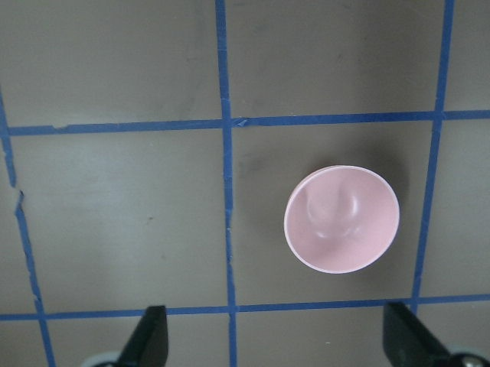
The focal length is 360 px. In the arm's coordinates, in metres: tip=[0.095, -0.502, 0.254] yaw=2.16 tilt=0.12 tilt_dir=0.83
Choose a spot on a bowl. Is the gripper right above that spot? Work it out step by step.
Bowl: pixel (342, 210)
Spot straight below the gripper: (251, 187)
Offset right in the picture ≈ 0.106 m
Offset up in the picture ≈ -0.031 m
Picture right, in the arm's axes = (cos(yaw), sin(yaw)) = (cos(2.16), sin(2.16)) = (-0.556, 0.831)
Picture up, in the arm's axes = (-sin(yaw), cos(yaw)) = (-0.831, -0.556)
Move = offset right × picture right + offset up × picture up = 0.106 × (-0.556, 0.831) + (-0.031) × (-0.831, -0.556) = (-0.033, 0.105) m
Goal = tip + move = (0.095, -0.502) + (-0.033, 0.105) = (0.062, -0.397) m
Length of the move = √((-0.033)² + 0.105²) = 0.110 m
Lined up (within 0.02 m)? 0.110 ≥ 0.02, so no
